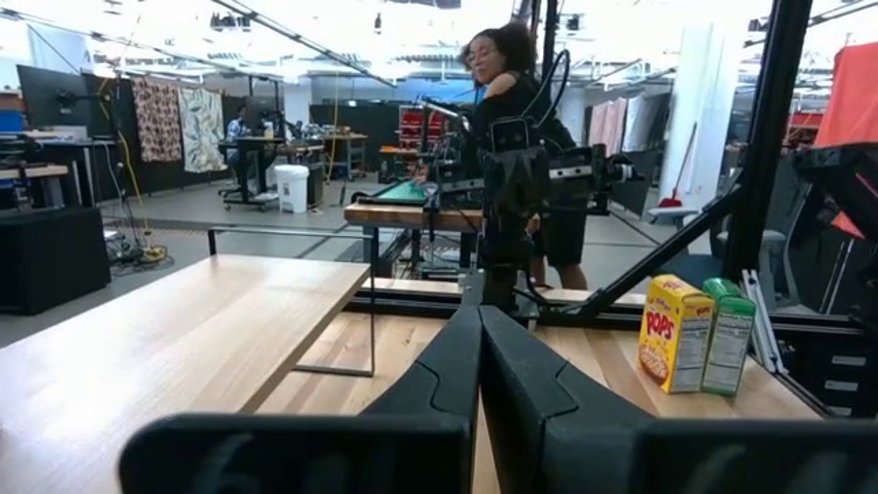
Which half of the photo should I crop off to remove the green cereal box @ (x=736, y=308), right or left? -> right
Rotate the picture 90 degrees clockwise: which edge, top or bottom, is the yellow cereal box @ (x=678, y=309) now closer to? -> bottom
